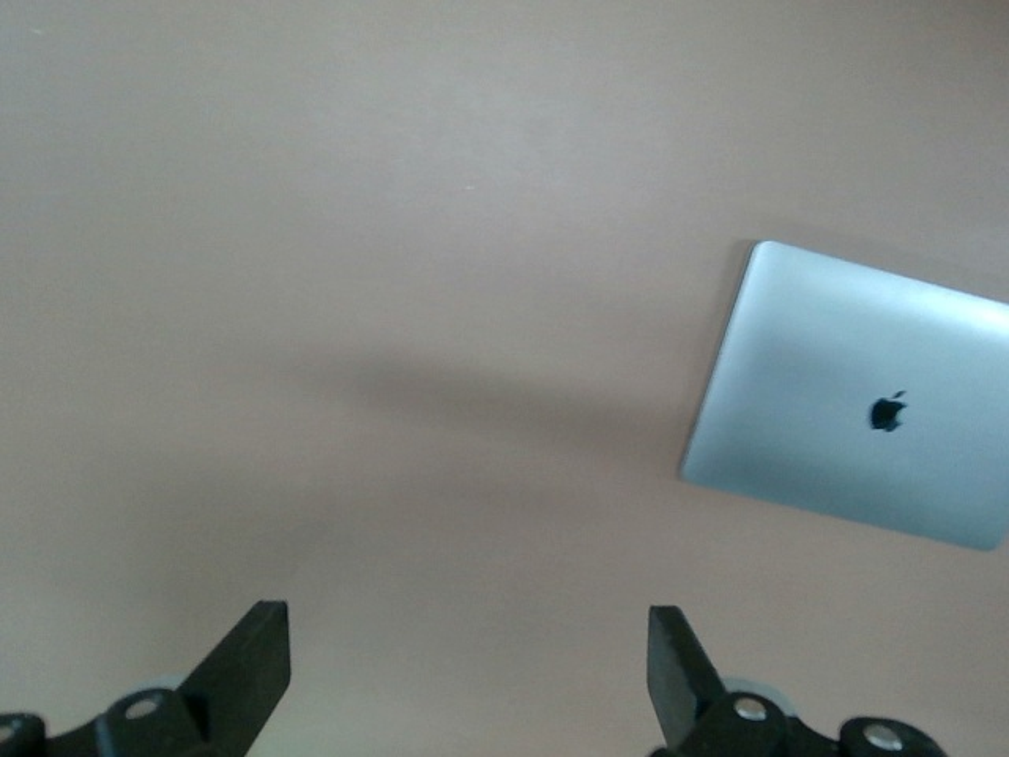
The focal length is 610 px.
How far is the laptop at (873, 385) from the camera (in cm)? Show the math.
Real size ≈ 20.7 cm
Edge pixels: (839, 515), (903, 278)
Size in the image = √((903 - 839)² + (515 - 278)²) = 245 px
Depth = focal length · real size / size in the image = 610 · 20.7 / 245 = 51.5 cm
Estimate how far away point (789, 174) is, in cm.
47.2
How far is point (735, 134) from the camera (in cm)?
46.5
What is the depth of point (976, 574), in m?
0.55
